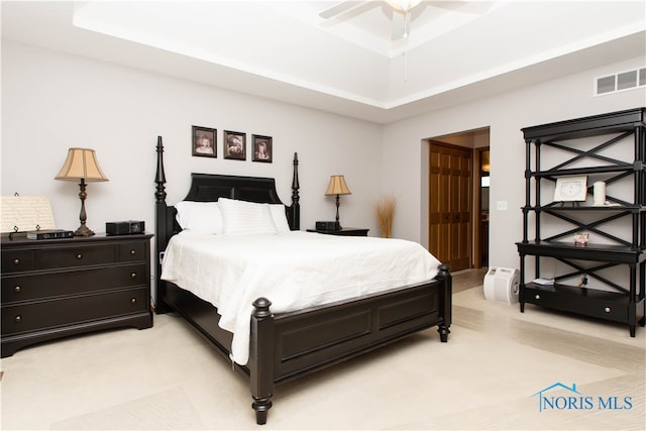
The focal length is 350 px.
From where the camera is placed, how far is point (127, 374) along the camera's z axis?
2344 mm

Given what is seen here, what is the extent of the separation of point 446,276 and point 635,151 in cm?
215

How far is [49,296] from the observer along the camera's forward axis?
2816mm

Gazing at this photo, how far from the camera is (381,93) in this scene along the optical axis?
494 cm

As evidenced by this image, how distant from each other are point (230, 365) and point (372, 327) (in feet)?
3.38

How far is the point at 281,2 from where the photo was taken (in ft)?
10.9

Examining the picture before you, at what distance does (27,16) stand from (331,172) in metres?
3.70

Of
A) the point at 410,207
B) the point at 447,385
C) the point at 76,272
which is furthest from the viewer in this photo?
the point at 410,207

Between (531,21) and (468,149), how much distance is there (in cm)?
331

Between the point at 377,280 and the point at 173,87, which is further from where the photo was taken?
the point at 173,87

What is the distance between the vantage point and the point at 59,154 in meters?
3.30

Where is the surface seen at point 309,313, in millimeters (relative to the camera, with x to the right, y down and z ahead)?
(-80, 573, 2055)

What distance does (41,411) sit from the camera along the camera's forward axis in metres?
1.92

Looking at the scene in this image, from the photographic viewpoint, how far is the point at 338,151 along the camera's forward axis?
215 inches

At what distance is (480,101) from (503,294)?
2534mm

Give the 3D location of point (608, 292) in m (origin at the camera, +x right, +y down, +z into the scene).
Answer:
(2.87, 0.77, 3.53)

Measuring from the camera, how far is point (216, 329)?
2402 millimetres

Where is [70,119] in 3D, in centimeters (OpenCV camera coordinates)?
(-241, -91, 335)

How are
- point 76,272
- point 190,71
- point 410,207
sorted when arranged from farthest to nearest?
1. point 410,207
2. point 190,71
3. point 76,272

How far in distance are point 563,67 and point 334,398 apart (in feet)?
12.9

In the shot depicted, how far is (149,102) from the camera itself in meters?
3.78

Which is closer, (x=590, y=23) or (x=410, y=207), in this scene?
(x=590, y=23)

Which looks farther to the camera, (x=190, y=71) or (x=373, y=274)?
(x=190, y=71)
